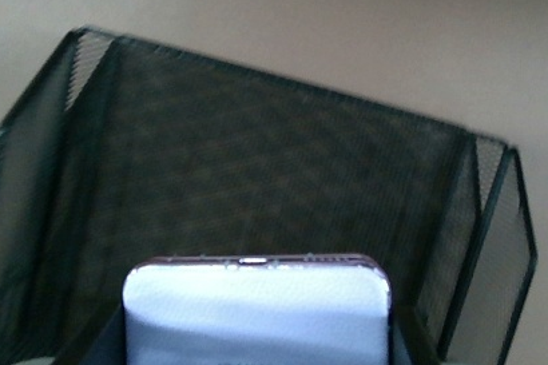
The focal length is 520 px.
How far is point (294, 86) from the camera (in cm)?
34.0
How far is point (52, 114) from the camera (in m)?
0.25
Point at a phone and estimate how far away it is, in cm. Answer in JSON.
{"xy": [258, 353], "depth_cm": 14.4}
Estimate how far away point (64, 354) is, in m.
0.12
